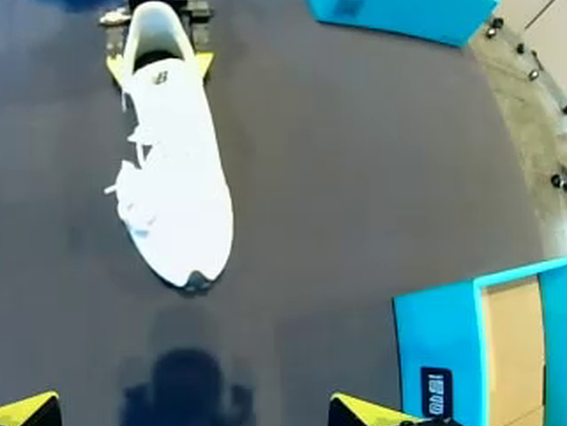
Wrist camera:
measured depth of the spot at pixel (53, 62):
15.9 inches
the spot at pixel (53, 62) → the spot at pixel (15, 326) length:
13.6 inches
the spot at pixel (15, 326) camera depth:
11.8 inches
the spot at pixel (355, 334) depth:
15.4 inches
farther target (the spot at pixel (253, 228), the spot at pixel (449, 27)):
The spot at pixel (449, 27)
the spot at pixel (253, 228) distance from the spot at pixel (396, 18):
16.6 inches
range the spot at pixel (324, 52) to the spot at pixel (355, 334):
14.9 inches
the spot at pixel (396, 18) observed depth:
20.7 inches
